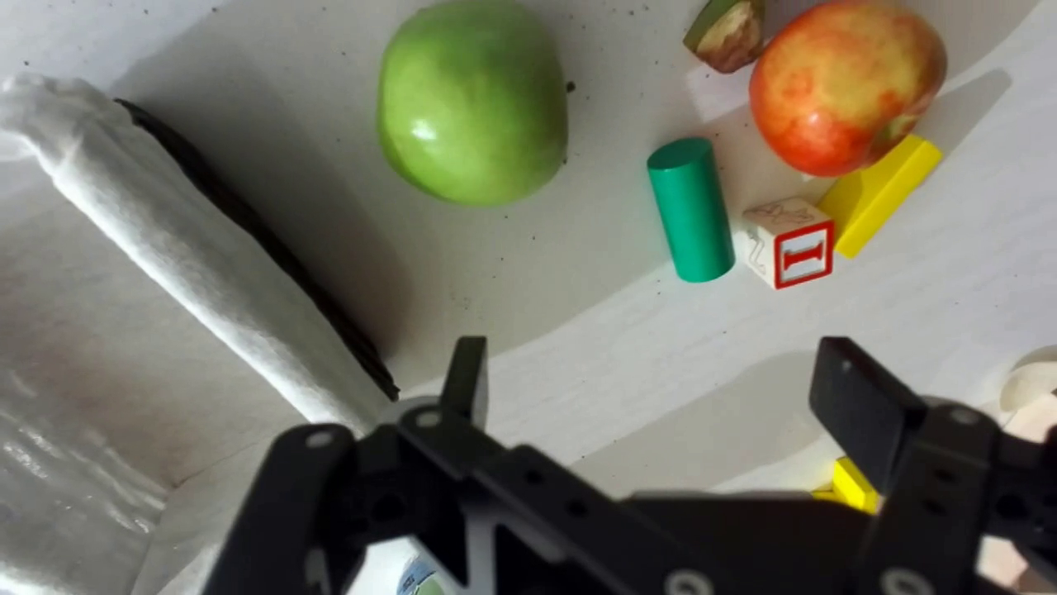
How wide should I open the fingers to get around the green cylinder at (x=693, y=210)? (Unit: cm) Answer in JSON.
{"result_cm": 3}
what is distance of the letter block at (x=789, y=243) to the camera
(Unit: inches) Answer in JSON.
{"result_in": 11}
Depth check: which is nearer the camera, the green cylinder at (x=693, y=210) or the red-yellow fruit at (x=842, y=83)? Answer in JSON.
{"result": "red-yellow fruit"}
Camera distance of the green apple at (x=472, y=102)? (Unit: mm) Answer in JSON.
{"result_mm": 193}
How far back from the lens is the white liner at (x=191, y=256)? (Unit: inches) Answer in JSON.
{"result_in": 7}
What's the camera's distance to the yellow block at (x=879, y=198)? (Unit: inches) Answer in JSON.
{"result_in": 11}
